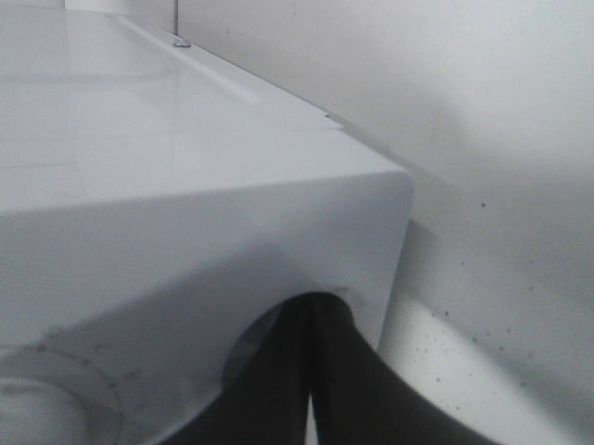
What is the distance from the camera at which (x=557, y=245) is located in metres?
0.095

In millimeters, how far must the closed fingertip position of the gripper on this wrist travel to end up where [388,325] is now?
35

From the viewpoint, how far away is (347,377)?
0.261ft

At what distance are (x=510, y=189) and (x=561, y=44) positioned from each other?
3.0cm

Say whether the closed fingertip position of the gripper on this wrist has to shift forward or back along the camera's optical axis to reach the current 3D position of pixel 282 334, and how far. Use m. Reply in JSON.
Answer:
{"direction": "back", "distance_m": 0.027}

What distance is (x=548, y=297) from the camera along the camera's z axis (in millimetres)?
97

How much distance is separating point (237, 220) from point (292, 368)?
0.095 ft

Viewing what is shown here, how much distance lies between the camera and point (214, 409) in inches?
2.66

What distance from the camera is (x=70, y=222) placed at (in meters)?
0.073

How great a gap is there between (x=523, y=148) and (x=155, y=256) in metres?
0.076

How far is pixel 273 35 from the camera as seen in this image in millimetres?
196

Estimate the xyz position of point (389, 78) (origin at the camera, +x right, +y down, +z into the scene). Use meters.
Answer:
(0.026, -0.036, 0.133)

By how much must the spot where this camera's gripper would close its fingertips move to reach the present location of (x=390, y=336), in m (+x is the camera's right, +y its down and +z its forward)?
(0.028, 0.009, 0.021)

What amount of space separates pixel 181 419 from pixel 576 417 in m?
0.080

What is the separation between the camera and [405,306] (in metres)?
0.135

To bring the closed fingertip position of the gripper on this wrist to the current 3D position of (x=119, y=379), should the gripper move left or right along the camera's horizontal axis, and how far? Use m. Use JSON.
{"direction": "left", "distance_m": 0.033}

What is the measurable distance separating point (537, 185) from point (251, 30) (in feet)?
0.518

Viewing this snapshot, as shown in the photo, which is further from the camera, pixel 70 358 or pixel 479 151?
pixel 479 151

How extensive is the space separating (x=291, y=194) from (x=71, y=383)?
0.170 ft

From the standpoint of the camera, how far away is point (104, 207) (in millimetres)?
75

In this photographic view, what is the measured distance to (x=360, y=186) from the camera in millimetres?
103

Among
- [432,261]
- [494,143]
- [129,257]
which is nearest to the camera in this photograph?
[129,257]

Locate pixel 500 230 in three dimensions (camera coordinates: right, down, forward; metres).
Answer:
(0.045, 0.006, 0.105)

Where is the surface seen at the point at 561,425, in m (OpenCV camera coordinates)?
(0.054, 0.045, 0.096)

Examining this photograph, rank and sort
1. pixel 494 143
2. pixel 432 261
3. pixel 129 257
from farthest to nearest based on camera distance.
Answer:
pixel 432 261 → pixel 494 143 → pixel 129 257

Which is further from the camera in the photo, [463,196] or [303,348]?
[463,196]

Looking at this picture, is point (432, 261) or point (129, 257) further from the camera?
point (432, 261)
